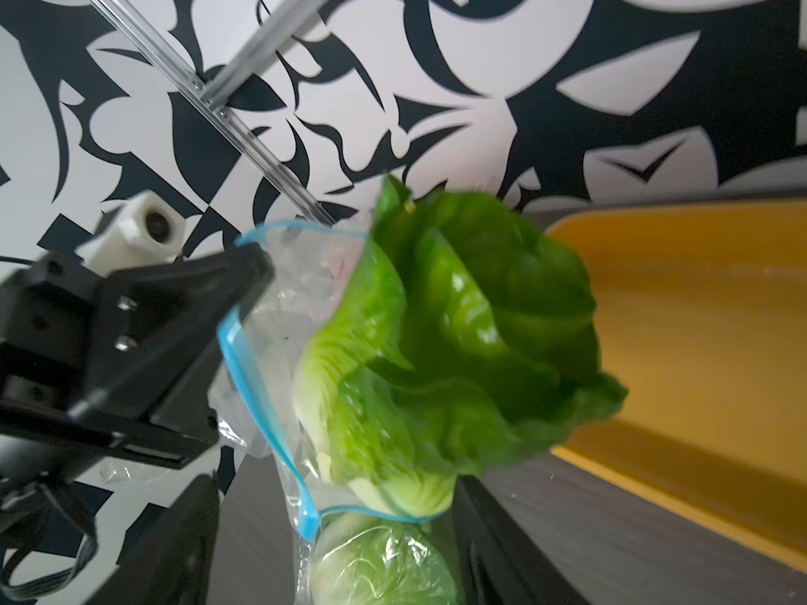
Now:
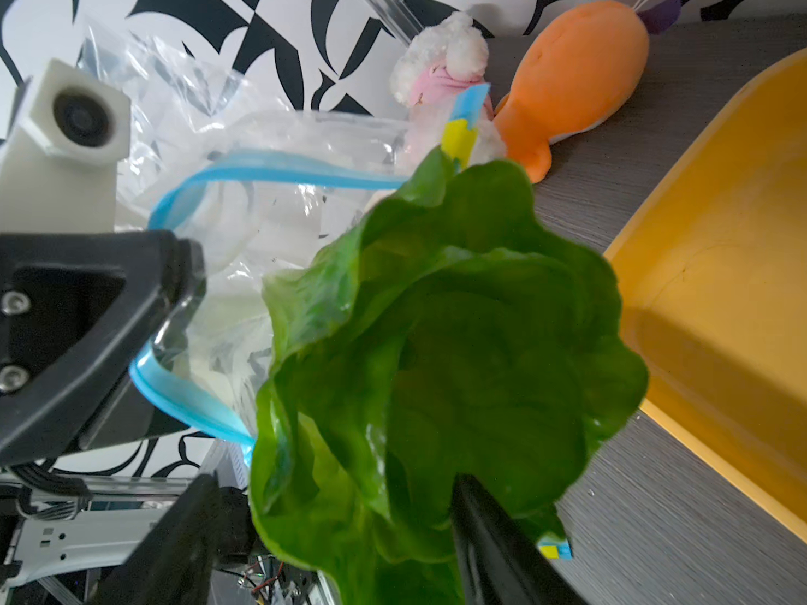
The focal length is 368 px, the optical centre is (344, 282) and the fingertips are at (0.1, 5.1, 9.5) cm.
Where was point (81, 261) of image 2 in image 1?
[186, 269]
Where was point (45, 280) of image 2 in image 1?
[146, 295]
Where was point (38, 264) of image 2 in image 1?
[150, 278]
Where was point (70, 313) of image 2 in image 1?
[155, 318]
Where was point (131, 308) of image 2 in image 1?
[231, 280]
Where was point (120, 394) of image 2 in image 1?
[205, 354]
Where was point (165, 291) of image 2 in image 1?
[257, 267]
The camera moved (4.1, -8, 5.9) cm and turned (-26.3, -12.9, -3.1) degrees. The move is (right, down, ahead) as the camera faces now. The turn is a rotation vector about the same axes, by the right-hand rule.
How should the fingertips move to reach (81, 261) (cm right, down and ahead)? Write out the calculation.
In image 1: (186, 269)
Lens distortion: small
Corrected for the turn = (186, 269) rotated by (26.3, 12.9, 3.1) degrees = (270, 84)
Disparity in x = 270 − 81 = 189 px
Pixels from centre = 270 − 344 = -74 px
Depth = (focal length × move right − pixels from centre × move ahead) / disparity = (368 × 4.1 − (-74) × 5.9) / 189 = (1508.8 − (-436.6)) / 189 = 1945.4 / 189 = 10.3 cm
Right of the camera = (x − centre x) × depth / focal length = (81 − 344) × 10.3 / 368 = -7.4 cm
Down from the camera = (y − centre y) × depth / focal length = (261 − 282) × 10.3 / 368 = -0.6 cm
From the fingertips = (right, down, depth) − fingertips = (-7.4, -0.6, 10.3) − (0.1, 5.1, 9.5) = (-7.5, -5.7, 0.8) cm
Would the fingertips close on that exact spot? no
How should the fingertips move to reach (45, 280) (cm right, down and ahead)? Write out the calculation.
In image 1: (146, 295)
Lens distortion: small
Corrected for the turn = (146, 295) rotated by (26.3, 12.9, 3.1) degrees = (235, 114)
Disparity in x = 235 − 45 = 190 px
Pixels from centre = 235 − 344 = -109 px
Depth = (focal length × move right − pixels from centre × move ahead) / disparity = (368 × 4.1 − (-109) × 5.9) / 190 = (1508.8 − (-643.1)) / 190 = 2151.9 / 190 = 11.3 cm
Right of the camera = (x − centre x) × depth / focal length = (45 − 344) × 11.3 / 368 = -9.2 cm
Down from the camera = (y − centre y) × depth / focal length = (280 − 282) × 11.3 / 368 = -0.1 cm
From the fingertips = (right, down, depth) − fingertips = (-9.2, -0.1, 11.3) − (0.1, 5.1, 9.5) = (-9.3, -5.2, 1.8) cm
Would the fingertips close on that exact spot? no
